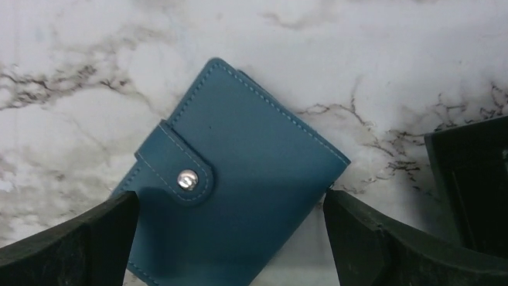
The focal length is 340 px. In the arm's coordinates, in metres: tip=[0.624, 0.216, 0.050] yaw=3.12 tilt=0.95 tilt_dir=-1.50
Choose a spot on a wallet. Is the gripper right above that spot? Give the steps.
Wallet: pixel (236, 169)
Where the gripper would land: (232, 197)
Error right in the image ≈ 0.003 m
Error up in the image ≈ 0.012 m
Image right, in the arm's axes = (cos(yaw), sin(yaw)) = (cos(3.12), sin(3.12)) = (-1.000, 0.022)
Image up, in the arm's axes = (-sin(yaw), cos(yaw)) = (-0.022, -1.000)
Move = error right · image right + error up · image up = 0.003 · (-1.000, 0.022) + 0.012 · (-0.022, -1.000) = (-0.003, -0.012) m
Goal = tip + move = (0.624, 0.216) + (-0.003, -0.012) = (0.621, 0.204) m
Distance to move = √((-0.003)² + (-0.012)²) = 0.012 m
Lined up (within 0.02 m)? 0.012 < 0.02, so yes
